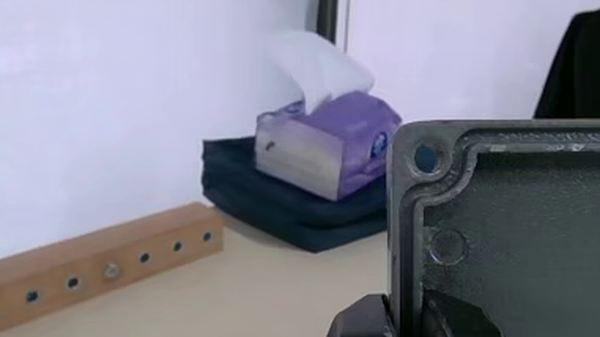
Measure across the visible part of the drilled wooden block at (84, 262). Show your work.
Physical size ≈ 4.4 cm
Edges: (76, 238), (95, 295)
Size in pixels = √((95 − 76)² + (295 − 238)²) = 60 px
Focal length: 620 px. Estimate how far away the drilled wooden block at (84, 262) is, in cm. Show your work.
Depth = focal length × physical size ÷ size in pixels = 620 × 4.4 ÷ 60 = 45.5 cm
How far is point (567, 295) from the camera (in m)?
0.106
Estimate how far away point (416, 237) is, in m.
0.090
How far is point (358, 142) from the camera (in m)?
0.552
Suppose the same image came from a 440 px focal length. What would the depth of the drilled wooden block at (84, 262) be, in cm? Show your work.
Depth = focal length × physical size ÷ size in pixels = 440 × 4.4 ÷ 60 = 32.3 cm
